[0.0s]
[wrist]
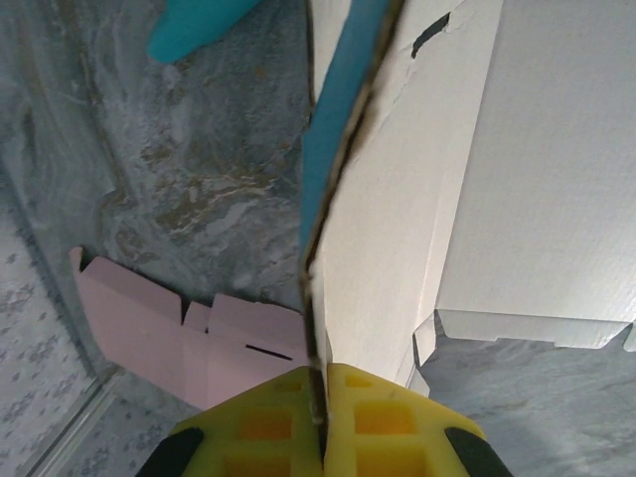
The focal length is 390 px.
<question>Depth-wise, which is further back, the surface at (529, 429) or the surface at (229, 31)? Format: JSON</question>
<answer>{"result": "surface at (529, 429)"}</answer>
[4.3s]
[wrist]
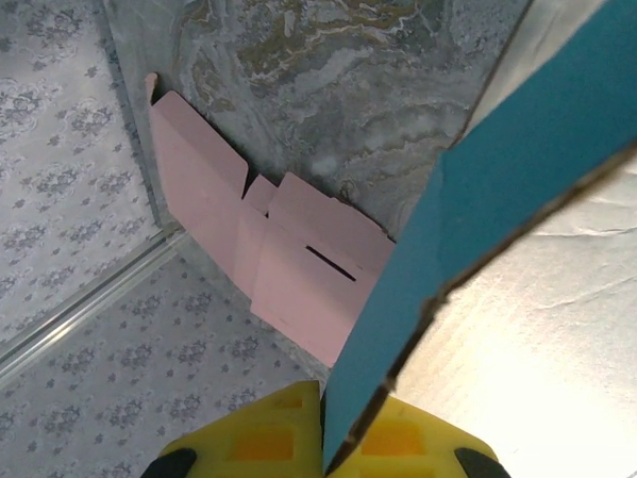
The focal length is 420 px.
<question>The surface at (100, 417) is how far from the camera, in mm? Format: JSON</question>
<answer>{"result_mm": 618}</answer>
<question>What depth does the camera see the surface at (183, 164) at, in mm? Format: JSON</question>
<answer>{"result_mm": 419}</answer>
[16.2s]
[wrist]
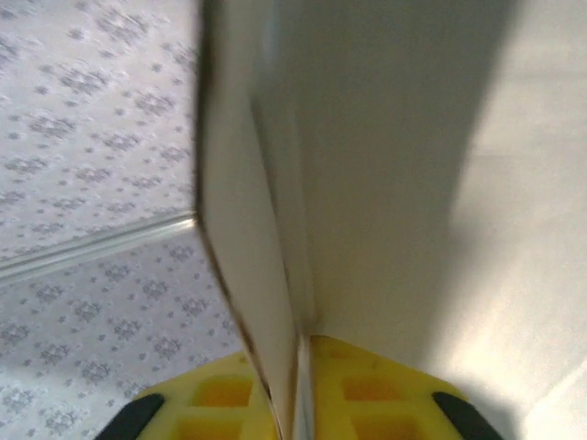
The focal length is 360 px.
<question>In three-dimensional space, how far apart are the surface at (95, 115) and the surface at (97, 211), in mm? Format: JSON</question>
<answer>{"result_mm": 243}</answer>
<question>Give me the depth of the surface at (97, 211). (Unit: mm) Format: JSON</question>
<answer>{"result_mm": 650}</answer>
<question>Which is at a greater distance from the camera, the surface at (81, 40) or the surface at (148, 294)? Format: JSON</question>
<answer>{"result": "surface at (148, 294)"}</answer>
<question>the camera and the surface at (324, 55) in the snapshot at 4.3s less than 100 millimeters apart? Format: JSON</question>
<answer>{"result": false}</answer>
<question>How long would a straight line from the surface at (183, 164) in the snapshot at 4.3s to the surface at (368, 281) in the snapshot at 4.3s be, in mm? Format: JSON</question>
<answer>{"result_mm": 225}</answer>
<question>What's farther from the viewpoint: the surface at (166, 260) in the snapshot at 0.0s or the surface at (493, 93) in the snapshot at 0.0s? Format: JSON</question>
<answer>{"result": "surface at (166, 260) in the snapshot at 0.0s"}</answer>
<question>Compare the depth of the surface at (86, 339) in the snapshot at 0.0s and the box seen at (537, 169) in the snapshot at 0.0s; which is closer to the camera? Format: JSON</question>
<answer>{"result": "box seen at (537, 169) in the snapshot at 0.0s"}</answer>
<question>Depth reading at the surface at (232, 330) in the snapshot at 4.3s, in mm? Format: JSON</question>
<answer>{"result_mm": 717}</answer>
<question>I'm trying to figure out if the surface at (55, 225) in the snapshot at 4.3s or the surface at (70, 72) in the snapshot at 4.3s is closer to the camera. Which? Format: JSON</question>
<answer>{"result": "surface at (70, 72) in the snapshot at 4.3s"}</answer>
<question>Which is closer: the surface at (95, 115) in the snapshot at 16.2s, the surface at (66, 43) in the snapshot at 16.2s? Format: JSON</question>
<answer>{"result": "surface at (66, 43) in the snapshot at 16.2s"}</answer>
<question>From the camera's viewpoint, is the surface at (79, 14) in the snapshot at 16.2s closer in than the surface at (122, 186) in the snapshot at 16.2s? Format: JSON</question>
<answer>{"result": true}</answer>
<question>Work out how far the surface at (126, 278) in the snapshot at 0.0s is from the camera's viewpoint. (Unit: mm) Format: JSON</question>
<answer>{"result_mm": 413}</answer>
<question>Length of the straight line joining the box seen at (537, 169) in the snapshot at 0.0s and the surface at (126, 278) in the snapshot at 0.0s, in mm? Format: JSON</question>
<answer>{"result_mm": 392}</answer>
